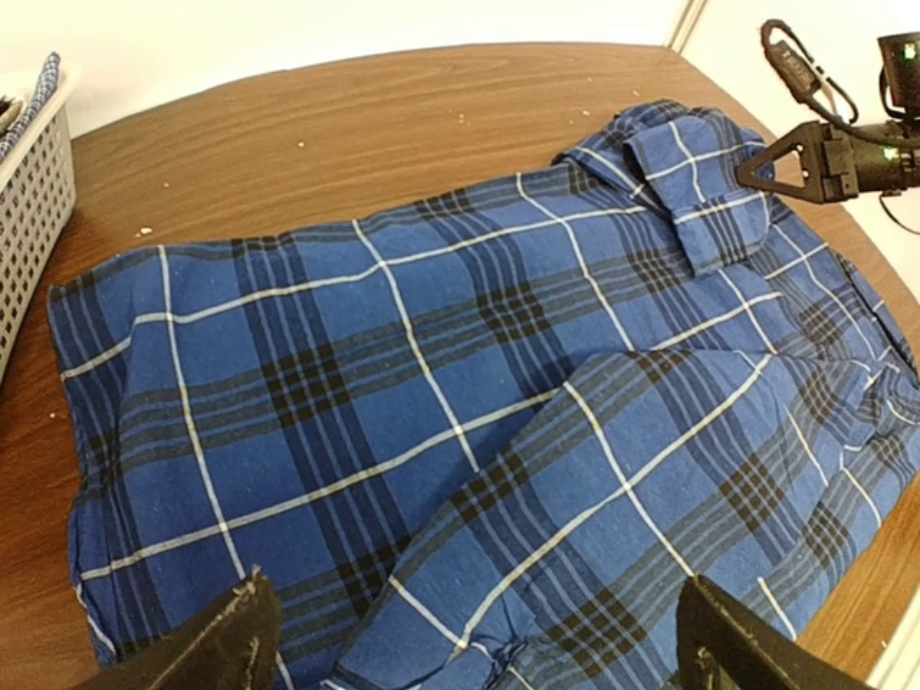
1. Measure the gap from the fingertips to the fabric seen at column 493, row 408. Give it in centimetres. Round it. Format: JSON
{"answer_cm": 16}
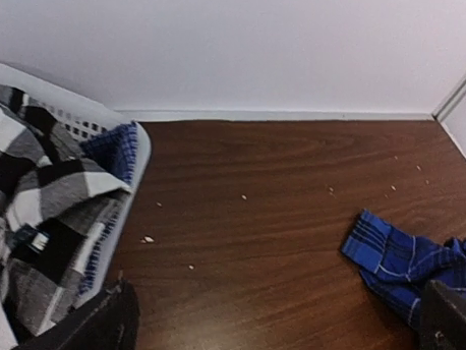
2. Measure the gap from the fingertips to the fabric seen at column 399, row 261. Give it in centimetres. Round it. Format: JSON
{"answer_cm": 41}
